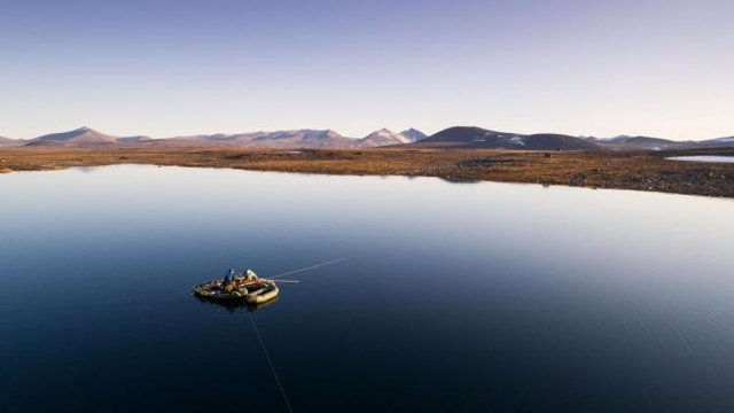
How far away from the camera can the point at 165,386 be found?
17.7 metres

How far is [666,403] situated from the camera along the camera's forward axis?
55.4 feet

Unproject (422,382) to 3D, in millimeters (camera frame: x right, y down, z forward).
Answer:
(2135, 6756, 18016)

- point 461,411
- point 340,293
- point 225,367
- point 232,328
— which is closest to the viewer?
point 461,411

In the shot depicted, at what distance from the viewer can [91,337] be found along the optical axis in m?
21.7

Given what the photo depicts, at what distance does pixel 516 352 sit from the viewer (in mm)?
20562

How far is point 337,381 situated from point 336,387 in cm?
37

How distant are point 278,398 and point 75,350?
1018 cm

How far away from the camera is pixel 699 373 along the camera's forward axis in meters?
19.2

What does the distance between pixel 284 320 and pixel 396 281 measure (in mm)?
8886

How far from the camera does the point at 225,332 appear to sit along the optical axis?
22.5 meters

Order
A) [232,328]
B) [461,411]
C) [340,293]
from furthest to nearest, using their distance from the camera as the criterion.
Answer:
[340,293] → [232,328] → [461,411]

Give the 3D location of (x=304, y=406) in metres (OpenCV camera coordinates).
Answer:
(-2.18, 6.98, 16.38)

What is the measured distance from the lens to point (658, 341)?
22.2m

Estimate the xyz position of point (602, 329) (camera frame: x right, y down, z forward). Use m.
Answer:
(11.70, 6.12, 23.31)

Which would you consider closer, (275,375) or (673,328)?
(275,375)

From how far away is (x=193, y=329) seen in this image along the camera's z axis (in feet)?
73.9

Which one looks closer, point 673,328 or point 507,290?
point 673,328

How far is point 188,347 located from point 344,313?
25.5ft

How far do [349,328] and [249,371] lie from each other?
5.53 metres

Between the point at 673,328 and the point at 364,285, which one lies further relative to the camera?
the point at 364,285

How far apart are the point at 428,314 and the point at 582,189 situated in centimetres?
6058

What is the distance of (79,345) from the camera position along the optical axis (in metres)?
20.9
